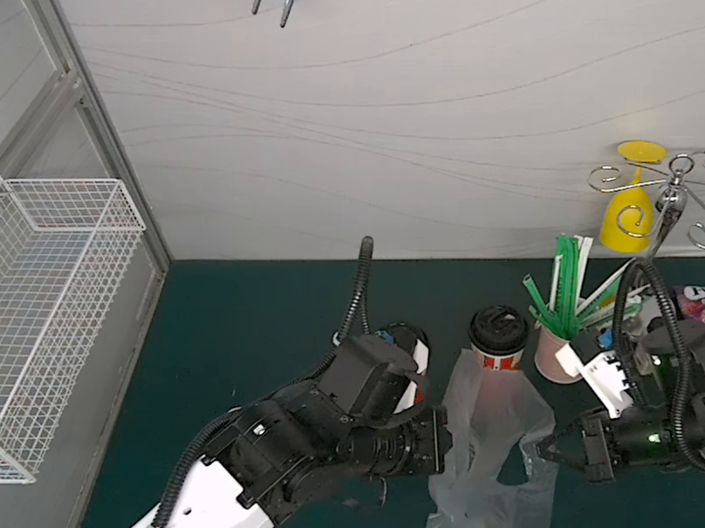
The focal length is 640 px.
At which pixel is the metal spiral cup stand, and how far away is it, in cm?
(677, 191), 92.5 cm
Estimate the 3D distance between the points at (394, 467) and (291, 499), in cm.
13.2
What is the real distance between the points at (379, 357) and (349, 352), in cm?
2.5
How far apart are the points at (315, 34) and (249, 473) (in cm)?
69.9
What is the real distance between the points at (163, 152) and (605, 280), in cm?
76.3
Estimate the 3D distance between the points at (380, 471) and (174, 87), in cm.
74.5
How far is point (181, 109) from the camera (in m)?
1.012
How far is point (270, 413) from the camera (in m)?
0.498
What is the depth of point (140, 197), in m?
1.129
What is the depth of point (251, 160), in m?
1.090
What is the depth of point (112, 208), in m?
0.753
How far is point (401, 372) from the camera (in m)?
0.526
